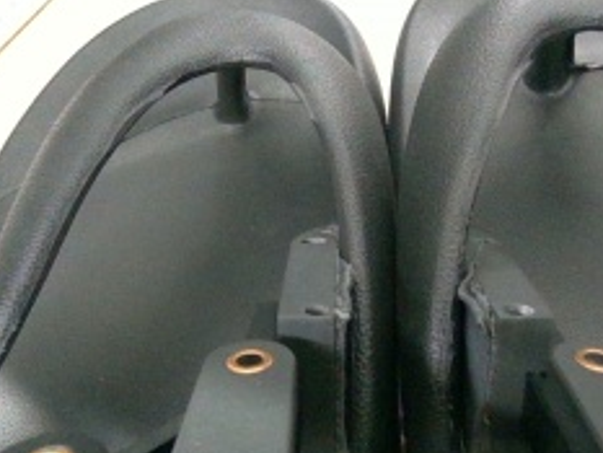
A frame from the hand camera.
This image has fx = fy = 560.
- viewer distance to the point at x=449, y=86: 10.1 centimeters
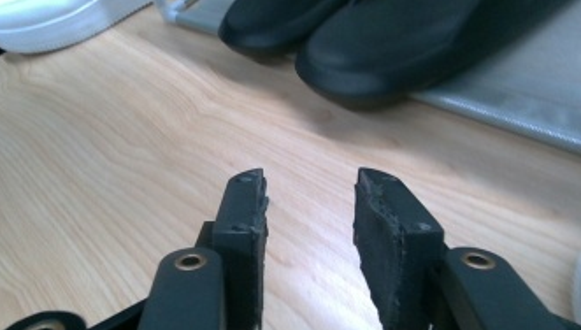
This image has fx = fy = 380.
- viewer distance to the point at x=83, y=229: 24.4 centimeters
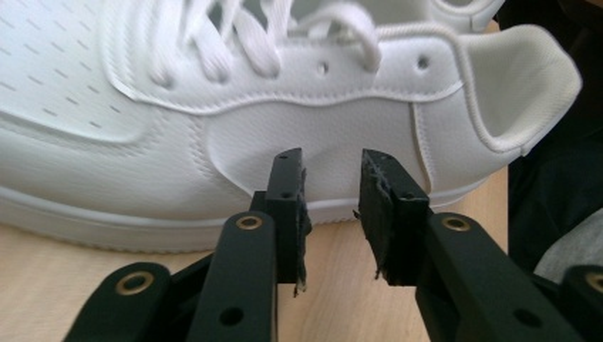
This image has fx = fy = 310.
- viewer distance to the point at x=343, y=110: 10.6 centimeters
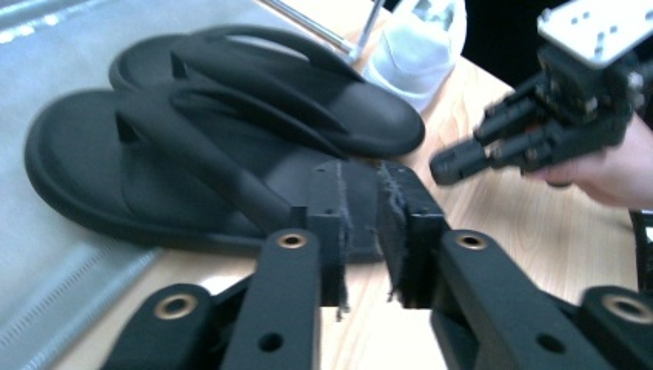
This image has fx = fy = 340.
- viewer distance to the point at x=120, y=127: 22.4 centimeters
